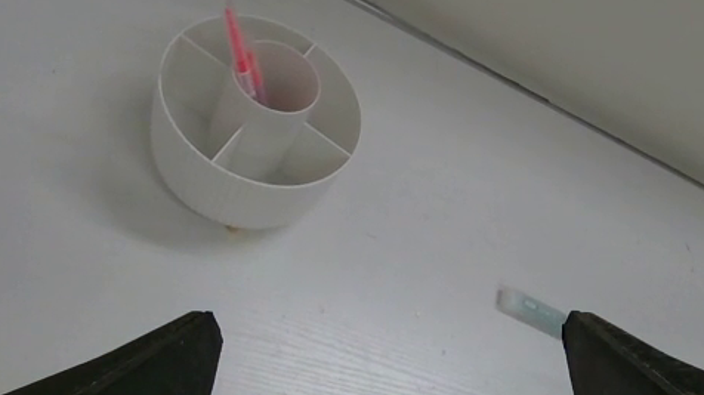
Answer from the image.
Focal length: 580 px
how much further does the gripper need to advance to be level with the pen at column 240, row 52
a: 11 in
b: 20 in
a

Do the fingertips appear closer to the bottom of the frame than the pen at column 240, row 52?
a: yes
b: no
a

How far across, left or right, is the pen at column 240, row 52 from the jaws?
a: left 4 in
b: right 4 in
a

